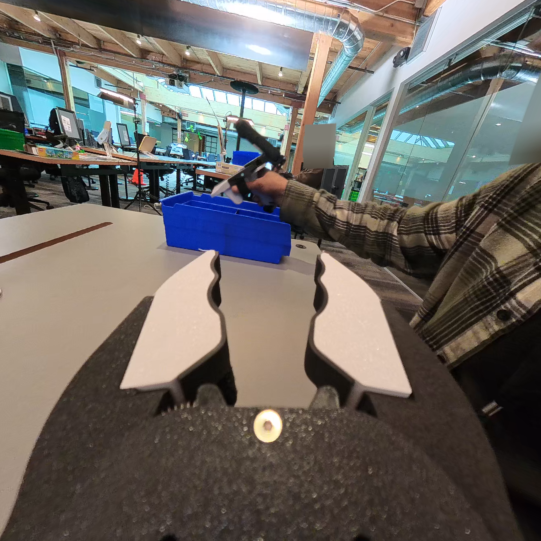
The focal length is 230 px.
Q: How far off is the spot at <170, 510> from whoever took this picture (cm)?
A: ~3.8 centimetres
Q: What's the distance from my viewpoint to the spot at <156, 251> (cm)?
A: ~48.5 centimetres
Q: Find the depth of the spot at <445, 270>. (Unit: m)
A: ~0.391 metres
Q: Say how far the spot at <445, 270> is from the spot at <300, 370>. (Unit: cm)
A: ~31.8 centimetres
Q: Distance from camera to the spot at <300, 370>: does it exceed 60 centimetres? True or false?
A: false
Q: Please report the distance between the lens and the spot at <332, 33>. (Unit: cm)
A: ~290.0 centimetres
